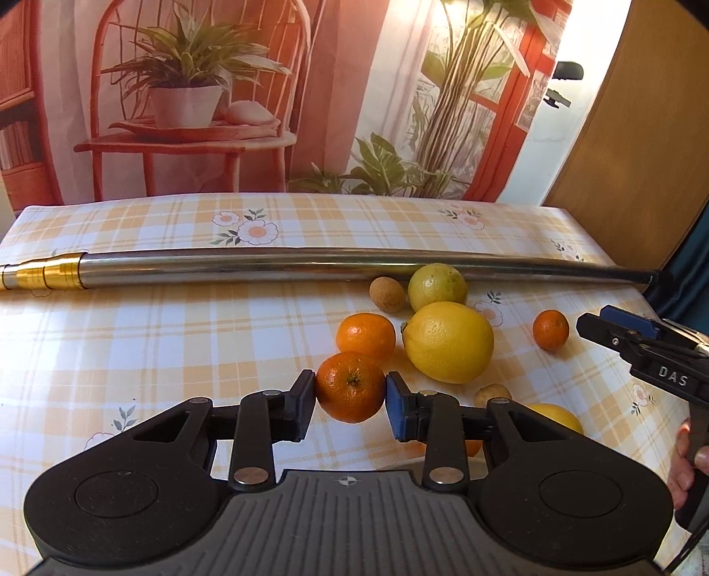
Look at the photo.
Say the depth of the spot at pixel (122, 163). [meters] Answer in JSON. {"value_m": 0.52}
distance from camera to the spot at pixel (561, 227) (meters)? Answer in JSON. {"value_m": 0.48}
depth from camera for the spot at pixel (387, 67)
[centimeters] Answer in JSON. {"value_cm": 49}
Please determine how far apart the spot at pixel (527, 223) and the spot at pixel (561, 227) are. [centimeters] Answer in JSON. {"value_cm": 10}
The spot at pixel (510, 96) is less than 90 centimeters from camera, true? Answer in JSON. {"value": true}
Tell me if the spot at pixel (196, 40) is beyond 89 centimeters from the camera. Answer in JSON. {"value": false}
